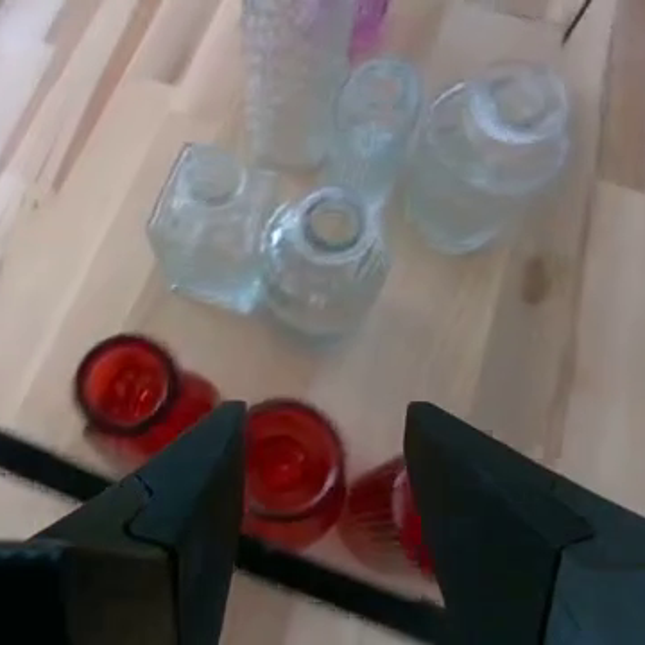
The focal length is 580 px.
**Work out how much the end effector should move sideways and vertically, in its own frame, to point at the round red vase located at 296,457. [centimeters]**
Left: 0.5cm / down: 5.7cm.

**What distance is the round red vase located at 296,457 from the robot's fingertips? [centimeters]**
Approximately 9.8cm.

